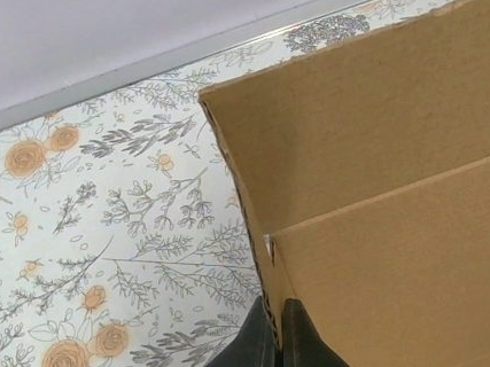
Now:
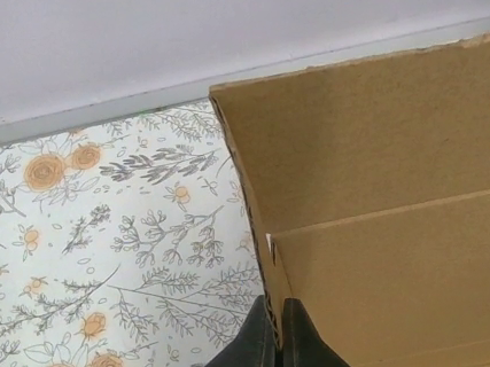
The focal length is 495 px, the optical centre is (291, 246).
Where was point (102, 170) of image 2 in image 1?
[83, 148]
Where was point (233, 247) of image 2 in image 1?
[222, 205]
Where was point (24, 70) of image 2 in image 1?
out of view
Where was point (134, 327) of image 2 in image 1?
[135, 294]
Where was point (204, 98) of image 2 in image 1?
[175, 67]
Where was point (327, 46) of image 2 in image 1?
[290, 2]
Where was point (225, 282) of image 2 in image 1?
[218, 240]
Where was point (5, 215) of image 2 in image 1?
out of view
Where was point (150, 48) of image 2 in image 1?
[115, 22]
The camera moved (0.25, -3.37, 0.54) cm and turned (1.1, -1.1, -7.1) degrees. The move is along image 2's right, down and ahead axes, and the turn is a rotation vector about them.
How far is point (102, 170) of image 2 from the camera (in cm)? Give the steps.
In image 1: (83, 148)
Lens distortion: small
Corrected for the turn = (83, 148) rotated by (-1.1, 1.1, 7.1) degrees = (108, 134)
Disparity in y = 134 - 170 = -36 px
Pixels from centre = 134 - 246 = -112 px
Depth = (focal length * move down - pixels from centre * move ahead) / disparity = (495 * (-3.37) - (-112) * 0.54) / (-36) = (-1668.15 - (-60.48)) / (-36) = -1607.67 / (-36) = 44.7 cm
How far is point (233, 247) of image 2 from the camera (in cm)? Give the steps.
In image 1: (222, 205)
Lens distortion: small
Corrected for the turn = (222, 205) rotated by (-1.1, 1.1, 7.1) degrees = (237, 207)
Disparity in y = 207 - 247 = -40 px
Pixels from centre = 207 - 246 = -39 px
Depth = (focal length * move down - pixels from centre * move ahead) / disparity = (495 * (-3.37) - (-39) * 0.54) / (-40) = (-1668.15 - (-21.06)) / (-40) = -1647.09 / (-40) = 41.2 cm
